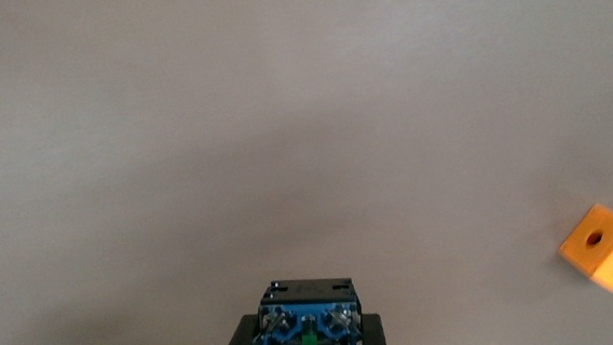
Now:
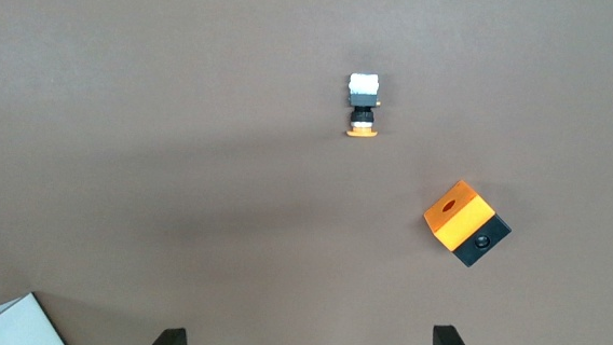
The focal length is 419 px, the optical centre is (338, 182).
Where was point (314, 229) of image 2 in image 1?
[440, 288]
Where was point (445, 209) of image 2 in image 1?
[590, 243]
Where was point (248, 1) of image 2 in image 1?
[330, 65]
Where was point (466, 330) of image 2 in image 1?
out of view
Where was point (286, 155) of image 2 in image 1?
[398, 218]
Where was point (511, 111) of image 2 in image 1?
out of view
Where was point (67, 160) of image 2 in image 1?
[166, 269]
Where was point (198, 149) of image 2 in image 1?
[301, 231]
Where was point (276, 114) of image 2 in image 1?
[380, 178]
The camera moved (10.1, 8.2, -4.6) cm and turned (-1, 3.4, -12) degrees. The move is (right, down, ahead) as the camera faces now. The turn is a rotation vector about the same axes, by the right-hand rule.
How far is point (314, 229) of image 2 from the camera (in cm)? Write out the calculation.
Match in image 1: (440, 288)
Lens distortion: small
Corrected for the turn = (440, 288) rotated by (1, -3.4, 12) degrees = (391, 295)
Parallax in x = 391 - 314 = 77 px
Pixels from centre = 391 - 338 = 53 px
Depth = (focal length · move right - pixels from centre · move ahead) / parallax = (419 · 10.1 - 53 · (-4.6)) / 77 = (4231.9 - (-243.8)) / 77 = 4475.7 / 77 = 58.1 cm
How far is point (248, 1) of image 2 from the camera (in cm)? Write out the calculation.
Match in image 1: (330, 65)
Lens distortion: small
Corrected for the turn = (330, 65) rotated by (1, -3.4, 12) degrees = (331, 55)
Parallax in x = 331 - 248 = 83 px
Pixels from centre = 331 - 338 = -7 px
Depth = (focal length · move right - pixels from centre · move ahead) / parallax = (419 · 10.1 - (-7) · (-4.6)) / 83 = (4231.9 - 32.2) / 83 = 4199.7 / 83 = 50.6 cm
